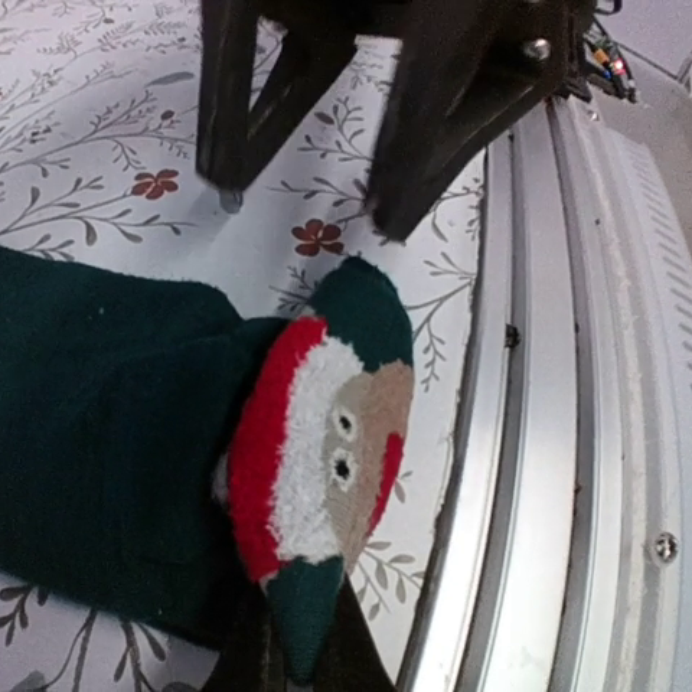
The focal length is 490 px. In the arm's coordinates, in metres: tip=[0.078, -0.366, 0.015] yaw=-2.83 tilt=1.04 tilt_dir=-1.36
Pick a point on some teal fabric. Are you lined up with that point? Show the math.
Teal fabric: at (48, 424)
Spot straight below the gripper: (300, 588)
Error right in the image ≈ -0.062 m
Error up in the image ≈ 0.034 m
Image right, in the arm's axes = (cos(yaw), sin(yaw)) = (cos(-2.83), sin(-2.83)) = (-0.952, -0.307)
Image up, in the arm's axes = (-sin(yaw), cos(yaw)) = (0.307, -0.952)
Move = error right · image right + error up · image up = -0.062 · (-0.952, -0.307) + 0.034 · (0.307, -0.952) = (0.069, -0.013) m
Target = tip + move = (0.078, -0.366) + (0.069, -0.013) = (0.147, -0.379) m
Length of the move = √(0.069² + (-0.013)²) = 0.070 m
Lined up (within 0.02 m)? 0.070 ≥ 0.02, so no
